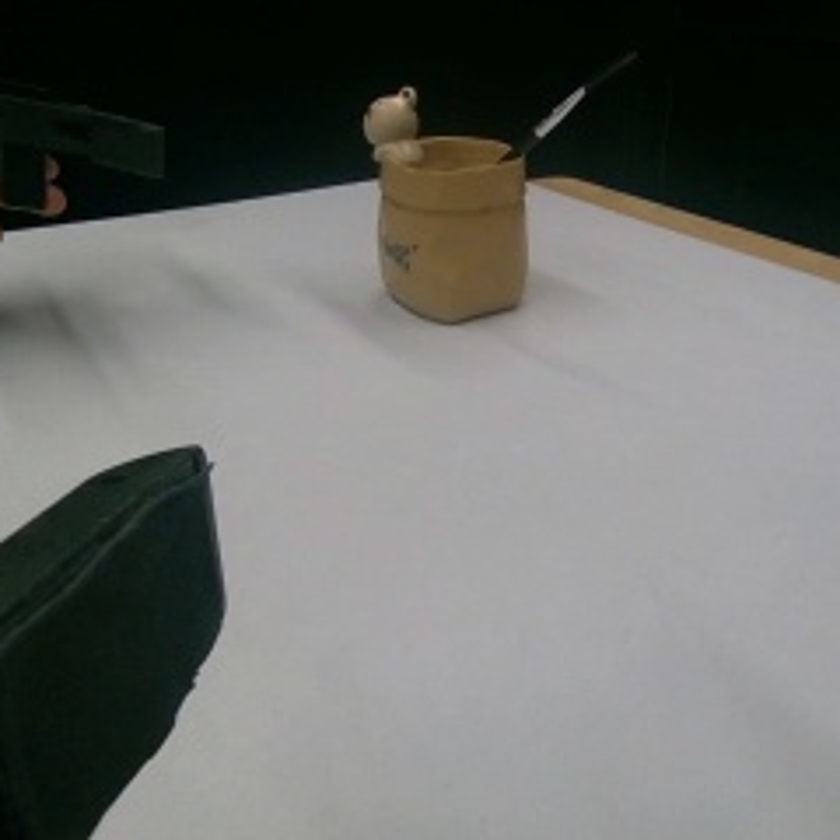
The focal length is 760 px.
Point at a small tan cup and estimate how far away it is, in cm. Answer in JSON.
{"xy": [453, 218], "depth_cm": 36.2}
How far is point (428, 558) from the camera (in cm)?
23.3
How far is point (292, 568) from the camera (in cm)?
22.8
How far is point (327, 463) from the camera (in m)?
0.278
